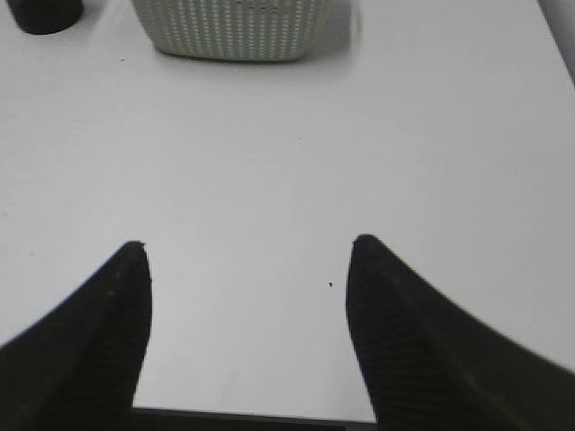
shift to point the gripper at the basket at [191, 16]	left: 0.048 m and up: 0.016 m
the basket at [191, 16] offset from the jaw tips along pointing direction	0.383 m
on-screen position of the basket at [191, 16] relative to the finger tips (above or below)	above
